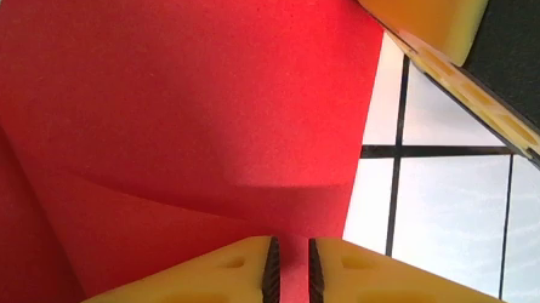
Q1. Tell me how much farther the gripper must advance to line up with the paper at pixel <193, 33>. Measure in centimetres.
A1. Approximately 2.1 centimetres

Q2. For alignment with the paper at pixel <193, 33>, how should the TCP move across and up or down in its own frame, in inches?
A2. Left: 0.8 inches, then up: 1.5 inches

